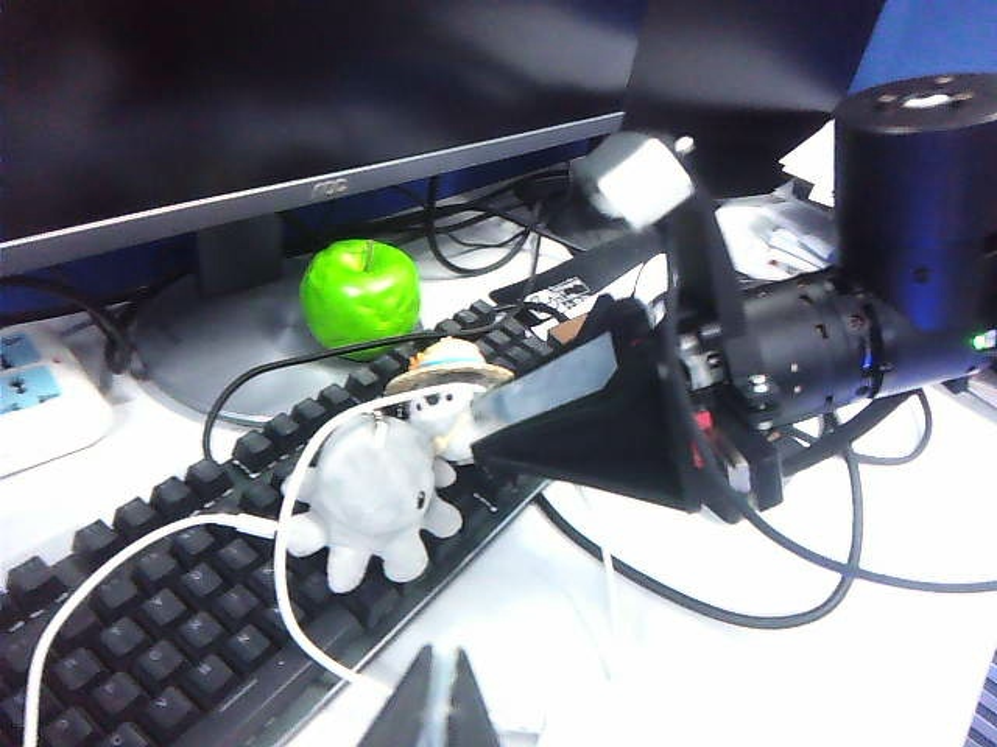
The true width of the green apple is 7.9 centimetres.
Out of the dark wedge and the green apple, closest to the camera is the dark wedge.
A straight line from the dark wedge at [486, 438] to the green apple at [362, 294] would be 21.0 centimetres long.
